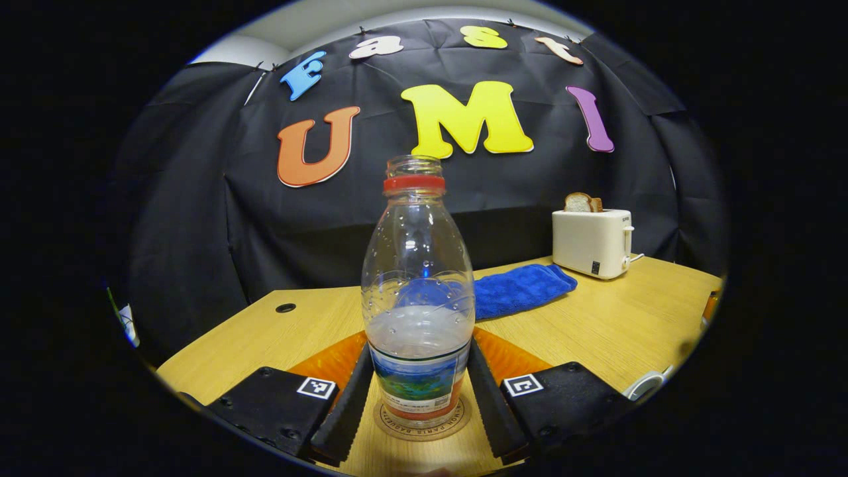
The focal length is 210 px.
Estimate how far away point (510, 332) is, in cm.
24.8
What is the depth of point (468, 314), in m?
0.099
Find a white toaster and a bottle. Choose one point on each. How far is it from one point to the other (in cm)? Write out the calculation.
White toaster: pixel (593, 234), depth ≈ 33.0 cm
Bottle: pixel (416, 267), depth ≈ 9.0 cm
Difference across the image ≈ 35.7 cm
Depth difference = 33.0 − 9.0 = 24.0 cm
Straight-line distance = √(difference across the image² + depth difference²) = √(35.7² + 24.0²) = 43.0 cm
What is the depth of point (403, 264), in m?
0.090
